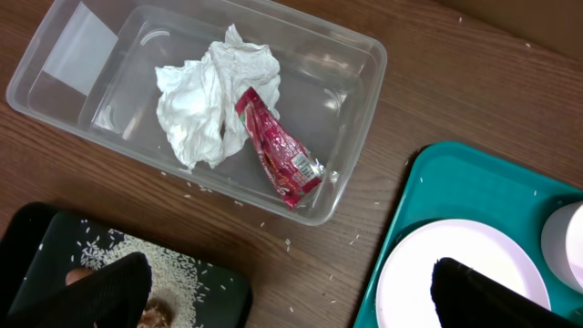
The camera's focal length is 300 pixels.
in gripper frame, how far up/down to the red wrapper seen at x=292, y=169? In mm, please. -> down by 84mm
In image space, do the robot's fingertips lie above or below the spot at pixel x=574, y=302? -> above
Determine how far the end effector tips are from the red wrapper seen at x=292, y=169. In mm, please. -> 250mm
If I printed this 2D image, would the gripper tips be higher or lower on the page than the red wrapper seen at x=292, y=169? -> lower
